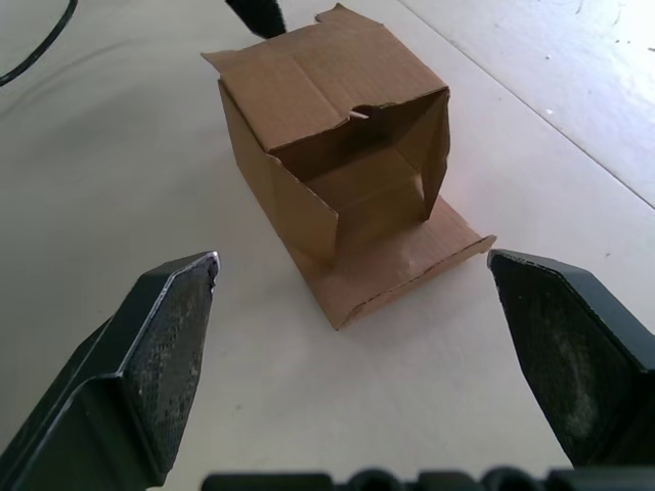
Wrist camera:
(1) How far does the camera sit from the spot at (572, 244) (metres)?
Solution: 0.210 m
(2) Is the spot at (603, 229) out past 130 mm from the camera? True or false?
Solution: True
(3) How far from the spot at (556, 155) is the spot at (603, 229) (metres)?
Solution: 0.057 m
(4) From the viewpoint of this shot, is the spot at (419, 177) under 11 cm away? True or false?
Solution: False
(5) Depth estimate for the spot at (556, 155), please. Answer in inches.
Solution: 9.7 in
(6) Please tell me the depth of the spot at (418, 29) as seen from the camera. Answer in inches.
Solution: 13.3 in
